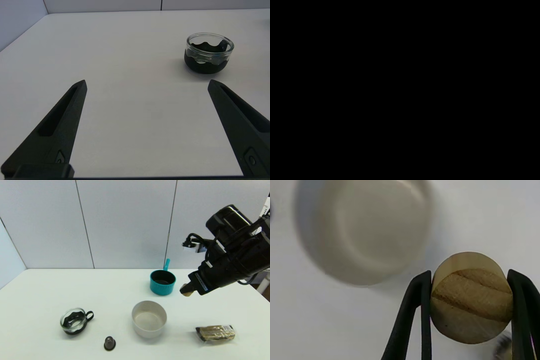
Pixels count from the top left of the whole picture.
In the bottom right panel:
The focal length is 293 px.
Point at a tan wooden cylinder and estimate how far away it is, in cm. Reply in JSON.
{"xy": [470, 298], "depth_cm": 11.6}
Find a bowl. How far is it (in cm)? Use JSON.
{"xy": [363, 208], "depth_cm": 27.6}
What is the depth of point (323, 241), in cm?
25.9
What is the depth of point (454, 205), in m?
0.273
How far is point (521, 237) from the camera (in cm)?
26.8
